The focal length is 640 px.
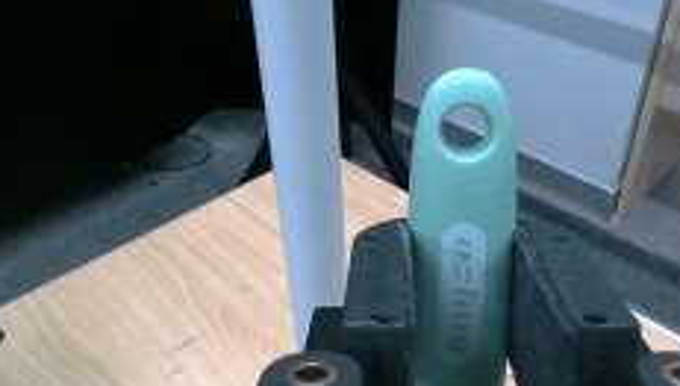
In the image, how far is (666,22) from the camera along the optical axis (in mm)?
1317

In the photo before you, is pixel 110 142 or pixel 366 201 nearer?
pixel 366 201

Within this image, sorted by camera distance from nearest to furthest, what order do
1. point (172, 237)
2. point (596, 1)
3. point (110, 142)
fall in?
1. point (172, 237)
2. point (596, 1)
3. point (110, 142)

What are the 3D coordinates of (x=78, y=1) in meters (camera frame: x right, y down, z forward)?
(-0.543, -0.399, 1.429)

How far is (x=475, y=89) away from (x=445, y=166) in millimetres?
12

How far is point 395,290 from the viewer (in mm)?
83

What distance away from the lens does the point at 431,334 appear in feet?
0.354

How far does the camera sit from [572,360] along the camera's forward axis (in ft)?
0.235

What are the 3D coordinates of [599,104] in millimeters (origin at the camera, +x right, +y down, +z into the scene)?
(629, -214, 1509)

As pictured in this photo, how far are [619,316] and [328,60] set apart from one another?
0.354 ft

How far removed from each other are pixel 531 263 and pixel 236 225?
0.573 m

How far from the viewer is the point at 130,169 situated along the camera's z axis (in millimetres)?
1851

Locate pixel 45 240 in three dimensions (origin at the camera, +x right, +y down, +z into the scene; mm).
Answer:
(-701, 117, 1610)

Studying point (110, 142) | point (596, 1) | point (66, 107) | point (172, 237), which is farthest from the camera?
point (110, 142)

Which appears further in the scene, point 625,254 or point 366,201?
point 625,254

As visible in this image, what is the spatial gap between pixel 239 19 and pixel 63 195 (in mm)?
637

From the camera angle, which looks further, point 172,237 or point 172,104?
point 172,104

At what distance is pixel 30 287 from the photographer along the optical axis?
147.7 centimetres

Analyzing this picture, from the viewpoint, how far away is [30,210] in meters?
1.561

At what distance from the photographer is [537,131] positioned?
5.512 feet

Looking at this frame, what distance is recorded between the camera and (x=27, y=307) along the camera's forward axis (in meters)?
0.567

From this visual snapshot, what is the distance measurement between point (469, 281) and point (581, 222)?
1.664 metres

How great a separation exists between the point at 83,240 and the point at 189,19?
59.9 cm
